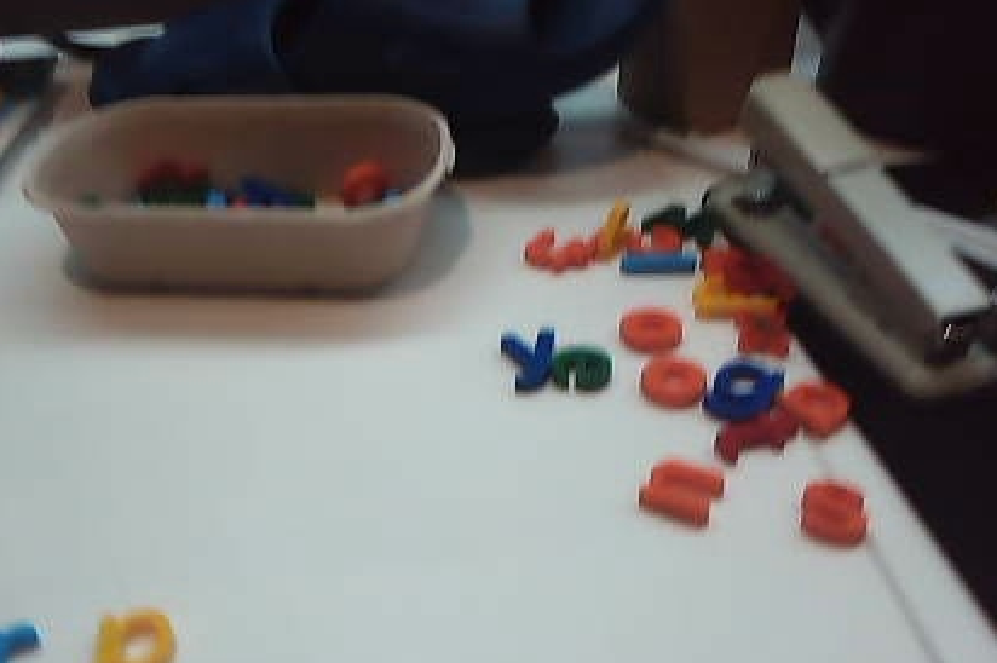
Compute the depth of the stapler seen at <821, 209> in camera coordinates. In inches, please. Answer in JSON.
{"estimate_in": 17.2}
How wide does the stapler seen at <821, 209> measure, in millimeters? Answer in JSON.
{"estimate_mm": 52}
